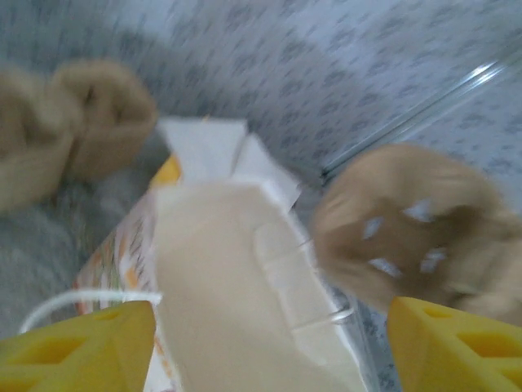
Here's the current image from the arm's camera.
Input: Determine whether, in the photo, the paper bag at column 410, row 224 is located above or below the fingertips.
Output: The paper bag at column 410, row 224 appears above the fingertips in the photo.
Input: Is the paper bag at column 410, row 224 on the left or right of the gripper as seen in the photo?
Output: Right, no doubt.
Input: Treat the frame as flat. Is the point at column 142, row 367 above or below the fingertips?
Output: In the frame, the point at column 142, row 367 is below the fingertips.
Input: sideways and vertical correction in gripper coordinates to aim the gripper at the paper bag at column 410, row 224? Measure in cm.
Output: To center the paper bag at column 410, row 224 on the tool axis, the gripper moves 9.9 cm to the right and 4.2 cm down.
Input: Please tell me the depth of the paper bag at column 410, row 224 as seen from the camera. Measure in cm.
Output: The camera is 22.3 cm from the paper bag at column 410, row 224.
